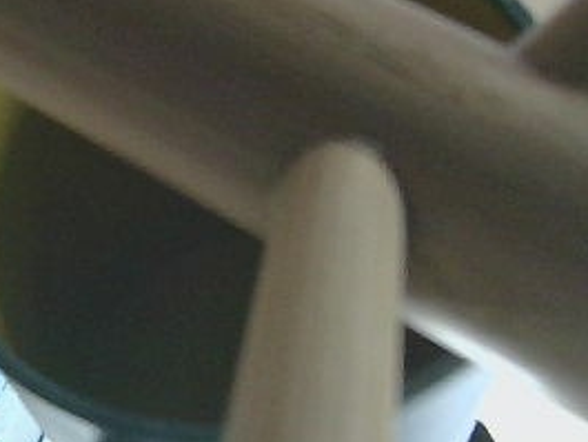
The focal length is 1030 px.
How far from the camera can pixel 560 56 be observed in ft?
0.290

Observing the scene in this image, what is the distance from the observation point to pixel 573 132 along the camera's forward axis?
0.276ft

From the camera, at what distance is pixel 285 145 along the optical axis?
86 mm

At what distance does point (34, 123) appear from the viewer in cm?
14.7

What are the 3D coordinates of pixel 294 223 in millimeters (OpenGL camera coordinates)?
(0, 0, -79)

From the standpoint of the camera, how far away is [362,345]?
7.1cm

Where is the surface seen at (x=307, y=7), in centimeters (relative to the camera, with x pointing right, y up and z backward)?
(0.1, 1.8, -8.8)

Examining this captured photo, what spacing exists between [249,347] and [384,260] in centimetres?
1.2

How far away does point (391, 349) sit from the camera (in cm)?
7.4

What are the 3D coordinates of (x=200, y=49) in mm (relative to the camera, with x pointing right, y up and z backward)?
(-8, 14, -87)

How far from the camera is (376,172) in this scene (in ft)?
0.271

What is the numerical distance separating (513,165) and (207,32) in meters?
0.027

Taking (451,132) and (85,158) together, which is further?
(85,158)

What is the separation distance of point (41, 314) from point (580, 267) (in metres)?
0.098

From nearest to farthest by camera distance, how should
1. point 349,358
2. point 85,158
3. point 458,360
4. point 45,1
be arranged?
point 349,358 → point 45,1 → point 458,360 → point 85,158

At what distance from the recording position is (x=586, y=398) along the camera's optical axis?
3.36 inches

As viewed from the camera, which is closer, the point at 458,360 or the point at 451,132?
the point at 451,132

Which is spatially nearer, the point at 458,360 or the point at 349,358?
the point at 349,358

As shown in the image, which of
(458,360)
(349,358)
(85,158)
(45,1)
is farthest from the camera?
(85,158)

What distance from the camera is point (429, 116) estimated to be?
8.4cm

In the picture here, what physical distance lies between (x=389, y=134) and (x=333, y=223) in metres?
0.011

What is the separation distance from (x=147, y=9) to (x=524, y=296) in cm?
3.8
